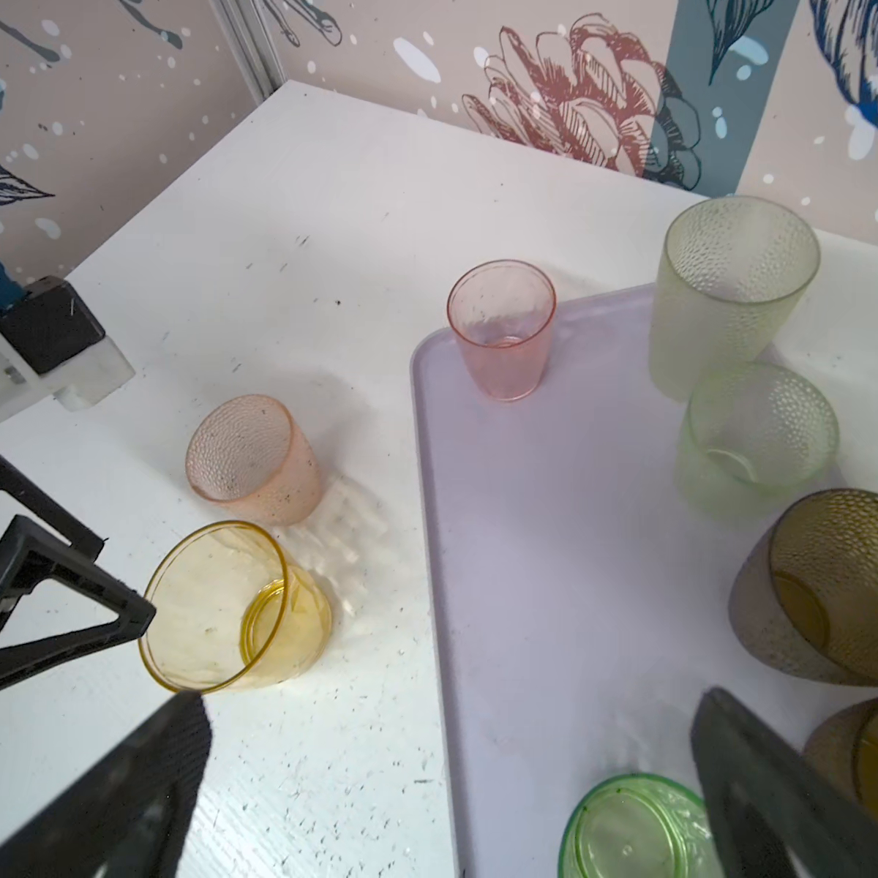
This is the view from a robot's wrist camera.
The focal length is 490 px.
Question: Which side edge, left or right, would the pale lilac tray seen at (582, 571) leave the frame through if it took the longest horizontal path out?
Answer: left

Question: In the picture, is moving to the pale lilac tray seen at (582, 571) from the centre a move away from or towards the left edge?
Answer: away from

